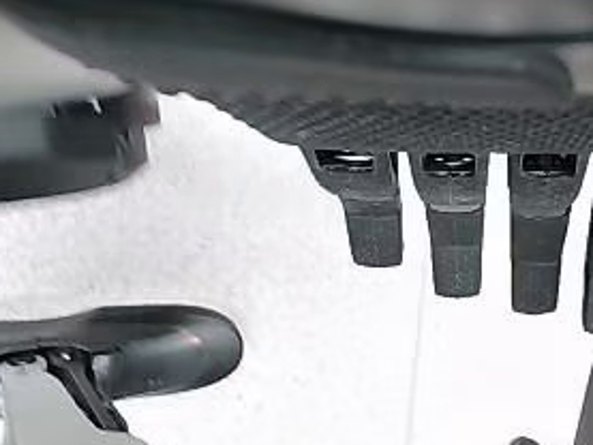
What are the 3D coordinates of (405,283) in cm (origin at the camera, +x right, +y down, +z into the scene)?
(9.5, 5.2, 58.3)

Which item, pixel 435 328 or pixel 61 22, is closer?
pixel 61 22

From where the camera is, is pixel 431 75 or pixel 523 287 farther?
pixel 523 287

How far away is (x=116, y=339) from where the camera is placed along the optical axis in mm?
519

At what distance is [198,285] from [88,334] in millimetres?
82

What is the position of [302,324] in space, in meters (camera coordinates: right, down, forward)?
(0.005, 0.085, 0.567)

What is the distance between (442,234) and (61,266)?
0.414 metres

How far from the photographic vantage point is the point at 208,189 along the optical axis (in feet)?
1.759

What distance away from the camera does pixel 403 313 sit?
58.7cm

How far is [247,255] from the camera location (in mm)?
549

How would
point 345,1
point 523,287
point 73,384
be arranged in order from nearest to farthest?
point 345,1 < point 523,287 < point 73,384

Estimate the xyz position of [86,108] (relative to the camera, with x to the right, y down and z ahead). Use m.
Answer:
(-0.058, -0.031, 0.225)

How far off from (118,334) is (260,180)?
0.154m

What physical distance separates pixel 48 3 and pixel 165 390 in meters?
0.493

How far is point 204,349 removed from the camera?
52.9cm

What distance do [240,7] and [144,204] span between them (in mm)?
481

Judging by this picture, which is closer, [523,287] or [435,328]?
[523,287]

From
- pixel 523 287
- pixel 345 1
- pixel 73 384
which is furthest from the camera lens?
pixel 73 384

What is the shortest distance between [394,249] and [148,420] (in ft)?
1.471

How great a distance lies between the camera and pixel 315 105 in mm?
90

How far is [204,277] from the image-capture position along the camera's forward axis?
1.792 ft

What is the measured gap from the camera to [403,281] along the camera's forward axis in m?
0.582

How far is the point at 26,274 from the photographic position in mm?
527
